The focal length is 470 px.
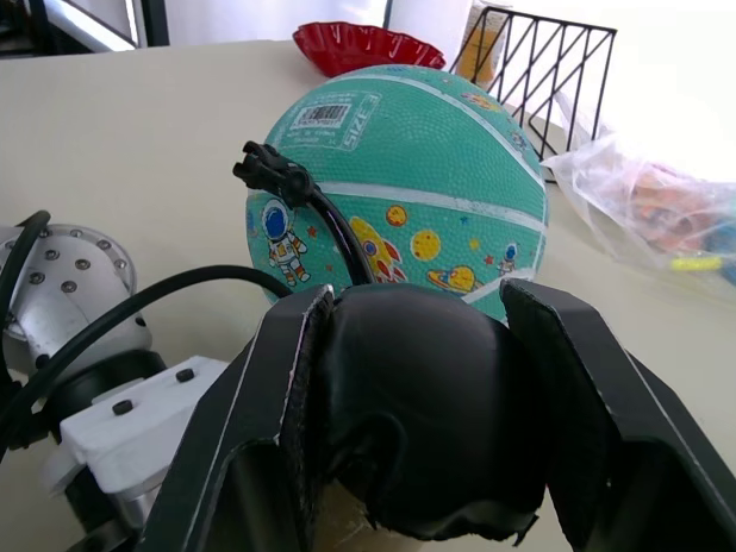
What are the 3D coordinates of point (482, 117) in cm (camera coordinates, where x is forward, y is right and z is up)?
(21.3, 5.3, 7.3)

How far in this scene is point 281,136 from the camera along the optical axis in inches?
8.94

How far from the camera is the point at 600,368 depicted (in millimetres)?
62

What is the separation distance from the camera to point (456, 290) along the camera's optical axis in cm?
21.0

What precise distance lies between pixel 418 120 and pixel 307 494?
0.173m

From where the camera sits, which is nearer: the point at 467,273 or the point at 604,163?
the point at 467,273

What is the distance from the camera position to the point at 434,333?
0.075 meters

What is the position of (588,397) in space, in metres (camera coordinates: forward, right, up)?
(0.061, 0.029, -0.016)

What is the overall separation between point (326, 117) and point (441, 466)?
182mm

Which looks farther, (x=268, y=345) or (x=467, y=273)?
(x=467, y=273)

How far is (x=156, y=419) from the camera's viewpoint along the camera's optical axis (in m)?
0.141

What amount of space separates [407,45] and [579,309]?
2.768ft

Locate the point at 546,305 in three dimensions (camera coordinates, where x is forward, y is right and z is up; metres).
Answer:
(0.074, 0.028, -0.005)

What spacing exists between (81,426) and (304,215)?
0.113 meters

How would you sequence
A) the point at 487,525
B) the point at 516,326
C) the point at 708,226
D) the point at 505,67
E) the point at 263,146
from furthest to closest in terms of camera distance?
the point at 505,67, the point at 708,226, the point at 263,146, the point at 516,326, the point at 487,525

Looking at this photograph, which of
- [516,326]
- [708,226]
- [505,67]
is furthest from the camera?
[505,67]

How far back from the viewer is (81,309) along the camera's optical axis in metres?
0.189

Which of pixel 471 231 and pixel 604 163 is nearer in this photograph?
pixel 471 231

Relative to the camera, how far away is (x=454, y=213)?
0.200m

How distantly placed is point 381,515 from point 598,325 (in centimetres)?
4.1

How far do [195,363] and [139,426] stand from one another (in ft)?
0.105

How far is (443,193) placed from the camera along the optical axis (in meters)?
0.199

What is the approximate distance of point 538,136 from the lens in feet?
2.066
